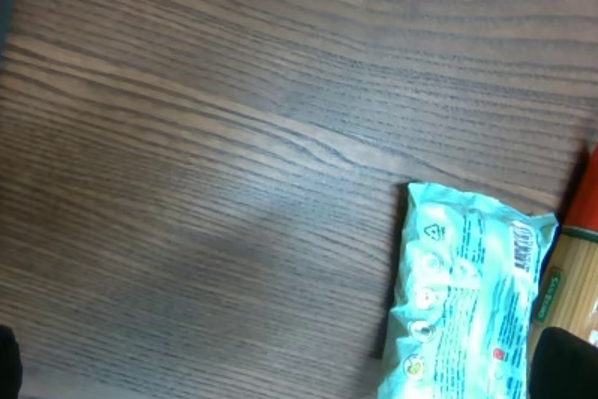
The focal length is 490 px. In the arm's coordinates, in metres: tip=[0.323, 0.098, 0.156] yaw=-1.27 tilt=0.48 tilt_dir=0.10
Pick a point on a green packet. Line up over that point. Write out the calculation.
Green packet: at (474, 243)
Spot straight below the gripper: (234, 248)
Offset right in the image ~ 0.123 m
Offset up in the image ~ 0.005 m
Image right, in the arm's axes = (cos(yaw), sin(yaw)) = (cos(-1.27), sin(-1.27)) = (0.296, -0.955)
Image up, in the arm's axes = (-sin(yaw), cos(yaw)) = (0.955, 0.296)
Move = offset right * image right + offset up * image up = 0.123 * (0.296, -0.955) + 0.005 * (0.955, 0.296) = (0.041, -0.116) m
Goal = tip + move = (0.323, 0.098) + (0.041, -0.116) = (0.364, -0.018) m
Distance to move = sqrt(0.041**2 + (-0.116)**2) = 0.123 m
Lined up before the move (within 0.02 m)? 0.123 >= 0.02, so no
